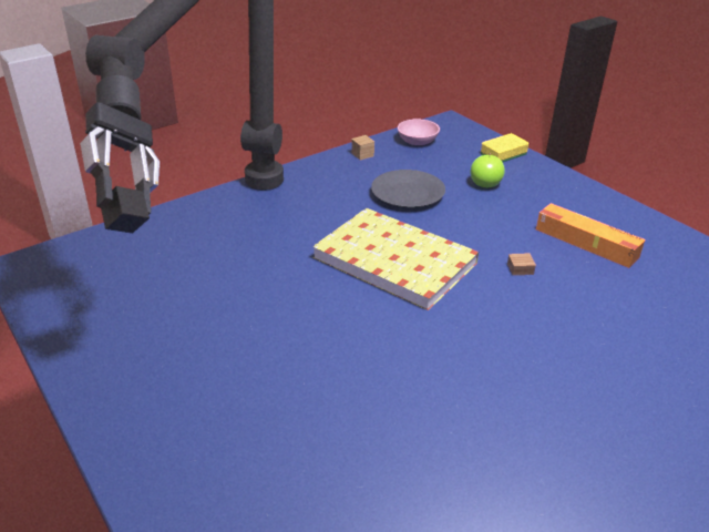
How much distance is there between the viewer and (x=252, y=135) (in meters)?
1.444

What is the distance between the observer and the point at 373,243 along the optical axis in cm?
130.6

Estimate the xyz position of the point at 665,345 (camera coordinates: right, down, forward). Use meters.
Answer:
(0.481, 0.123, 1.138)

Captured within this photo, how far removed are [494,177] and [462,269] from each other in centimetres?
31.0

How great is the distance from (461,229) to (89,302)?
69.9cm

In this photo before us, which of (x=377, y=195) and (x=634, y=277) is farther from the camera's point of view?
(x=377, y=195)

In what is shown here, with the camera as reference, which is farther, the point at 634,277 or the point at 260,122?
the point at 260,122

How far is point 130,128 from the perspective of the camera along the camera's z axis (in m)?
1.045

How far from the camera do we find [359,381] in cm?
105.8

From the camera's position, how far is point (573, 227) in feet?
4.391

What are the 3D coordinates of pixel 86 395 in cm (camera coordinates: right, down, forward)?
(-39.0, 18.8, 102.2)

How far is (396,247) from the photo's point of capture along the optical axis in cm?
129.6

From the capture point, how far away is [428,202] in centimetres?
144.7

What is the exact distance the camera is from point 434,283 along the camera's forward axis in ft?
3.978

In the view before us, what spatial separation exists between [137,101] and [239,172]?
1.826 m

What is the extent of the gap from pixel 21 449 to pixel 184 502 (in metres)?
1.061

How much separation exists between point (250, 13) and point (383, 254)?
0.523m

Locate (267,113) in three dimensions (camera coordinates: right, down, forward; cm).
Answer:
(-17.5, -30.6, 143.0)

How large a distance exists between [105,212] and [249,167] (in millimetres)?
569

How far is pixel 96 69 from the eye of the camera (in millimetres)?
1114
